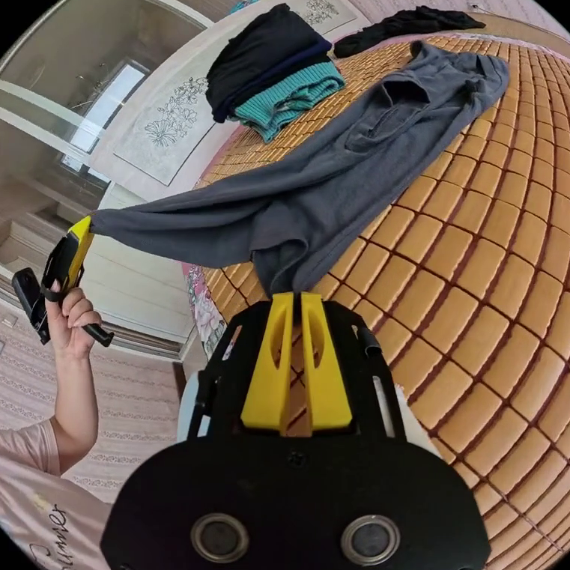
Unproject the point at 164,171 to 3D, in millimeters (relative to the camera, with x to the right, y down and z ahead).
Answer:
(-521, -489, 752)

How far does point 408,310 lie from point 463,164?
0.13 meters

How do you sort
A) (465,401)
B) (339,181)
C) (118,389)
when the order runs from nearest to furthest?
(465,401), (339,181), (118,389)

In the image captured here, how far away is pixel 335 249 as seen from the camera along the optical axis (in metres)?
0.16

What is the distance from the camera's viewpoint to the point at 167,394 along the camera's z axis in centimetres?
111.3

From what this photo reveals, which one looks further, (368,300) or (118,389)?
(118,389)

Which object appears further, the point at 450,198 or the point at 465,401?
the point at 450,198

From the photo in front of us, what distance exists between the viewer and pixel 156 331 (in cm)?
126.1

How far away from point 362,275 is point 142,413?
53.57 inches

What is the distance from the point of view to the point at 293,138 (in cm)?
32.7

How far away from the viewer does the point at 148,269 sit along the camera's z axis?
42.30 inches

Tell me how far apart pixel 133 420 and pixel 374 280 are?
1.35m

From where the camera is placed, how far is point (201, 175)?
816mm

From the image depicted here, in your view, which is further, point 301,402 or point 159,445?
point 159,445

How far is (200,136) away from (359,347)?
1.01m

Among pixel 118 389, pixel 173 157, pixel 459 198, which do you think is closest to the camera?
pixel 459 198

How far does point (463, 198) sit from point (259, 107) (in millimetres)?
431

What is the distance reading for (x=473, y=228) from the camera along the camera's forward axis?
0.321ft

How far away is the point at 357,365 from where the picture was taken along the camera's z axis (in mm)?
71

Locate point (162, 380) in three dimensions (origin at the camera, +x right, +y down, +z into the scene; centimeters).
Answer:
(-81.3, 61.4, 116.8)

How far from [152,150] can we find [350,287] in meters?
0.99

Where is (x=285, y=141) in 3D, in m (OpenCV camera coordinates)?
(-0.004, -0.268, 0.346)

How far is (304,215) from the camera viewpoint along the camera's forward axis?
180mm
